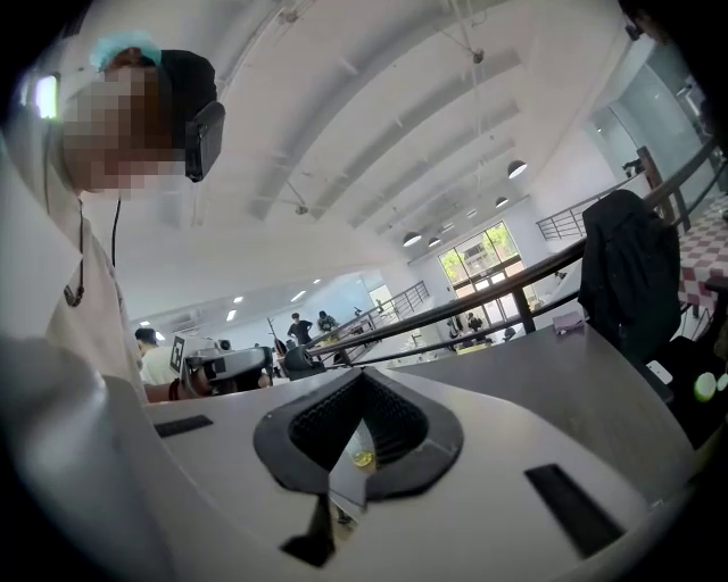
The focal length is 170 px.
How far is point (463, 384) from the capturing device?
0.499 m

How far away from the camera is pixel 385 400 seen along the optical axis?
0.296 feet
